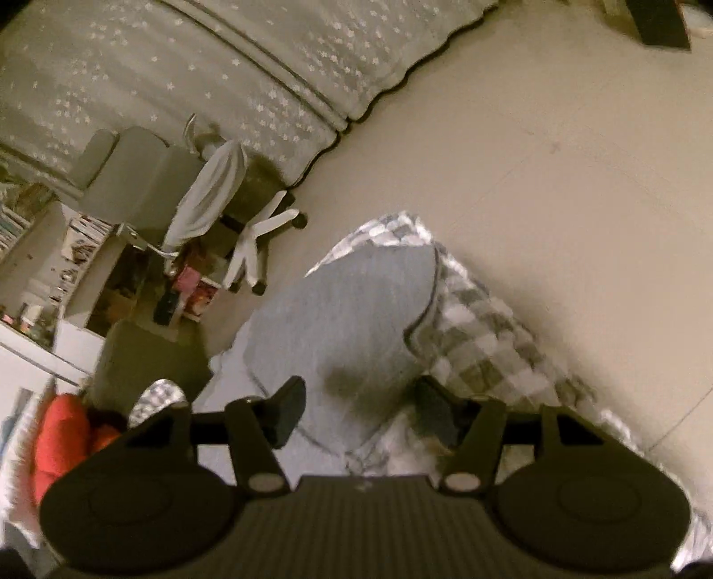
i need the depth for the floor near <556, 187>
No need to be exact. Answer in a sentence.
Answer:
I'd say 63 centimetres.
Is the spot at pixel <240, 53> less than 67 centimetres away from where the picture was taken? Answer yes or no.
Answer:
No
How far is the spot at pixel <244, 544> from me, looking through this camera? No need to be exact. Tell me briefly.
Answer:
4 centimetres or so.
